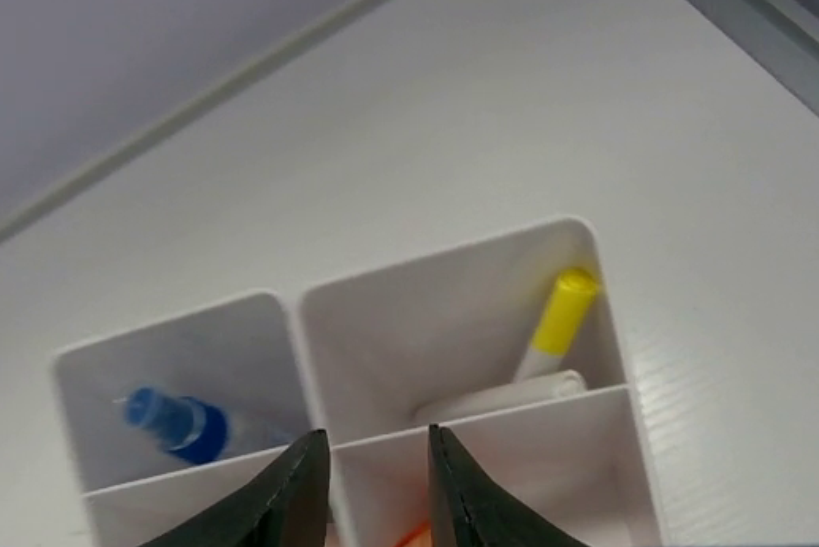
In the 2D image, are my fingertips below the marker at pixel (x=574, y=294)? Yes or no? Yes.
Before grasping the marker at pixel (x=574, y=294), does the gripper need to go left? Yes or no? No.
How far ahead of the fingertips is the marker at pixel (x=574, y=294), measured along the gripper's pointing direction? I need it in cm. Around 6.2 centimetres.
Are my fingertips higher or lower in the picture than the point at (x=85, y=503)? Higher.
